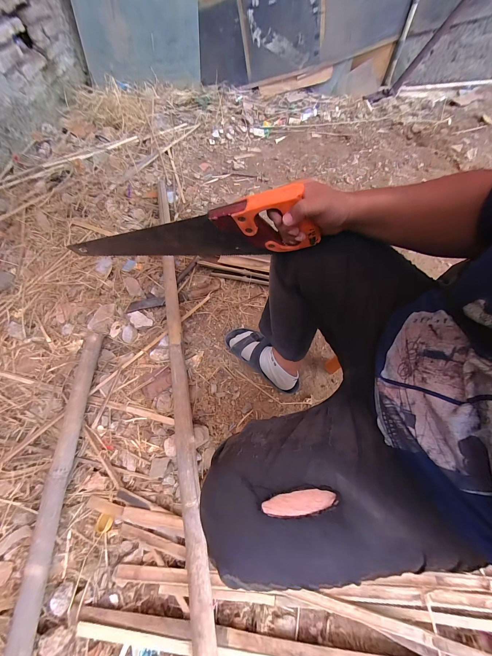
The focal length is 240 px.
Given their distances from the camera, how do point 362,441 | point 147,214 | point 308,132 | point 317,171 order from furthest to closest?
point 308,132 > point 317,171 > point 147,214 > point 362,441

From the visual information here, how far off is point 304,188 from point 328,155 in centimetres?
147.9

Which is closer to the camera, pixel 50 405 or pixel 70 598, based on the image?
pixel 70 598

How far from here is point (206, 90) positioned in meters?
1.729

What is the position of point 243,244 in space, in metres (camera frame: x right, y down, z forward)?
(-0.004, -0.154, 0.445)

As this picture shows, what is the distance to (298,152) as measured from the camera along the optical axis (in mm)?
1504

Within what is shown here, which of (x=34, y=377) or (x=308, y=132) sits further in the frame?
(x=308, y=132)

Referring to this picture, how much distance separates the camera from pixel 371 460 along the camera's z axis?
0.292 metres

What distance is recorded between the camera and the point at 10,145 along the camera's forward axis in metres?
1.301

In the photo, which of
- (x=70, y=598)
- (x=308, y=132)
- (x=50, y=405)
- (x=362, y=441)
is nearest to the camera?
(x=362, y=441)

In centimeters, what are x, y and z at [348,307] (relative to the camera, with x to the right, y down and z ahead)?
(21.2, -4.3, 50.0)

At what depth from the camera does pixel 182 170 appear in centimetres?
132.6

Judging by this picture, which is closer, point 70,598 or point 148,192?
point 70,598

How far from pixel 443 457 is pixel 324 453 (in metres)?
0.116

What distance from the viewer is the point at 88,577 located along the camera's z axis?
52.7 centimetres

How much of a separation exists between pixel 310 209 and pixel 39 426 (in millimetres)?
835

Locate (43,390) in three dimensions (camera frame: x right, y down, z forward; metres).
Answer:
(-0.590, 0.181, 0.702)

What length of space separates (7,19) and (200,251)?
2.111 m

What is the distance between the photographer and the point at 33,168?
1238 mm

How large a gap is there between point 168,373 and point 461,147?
2278 mm

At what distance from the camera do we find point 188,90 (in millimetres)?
1739

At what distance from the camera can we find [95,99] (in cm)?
157.4

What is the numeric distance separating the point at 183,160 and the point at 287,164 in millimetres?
594
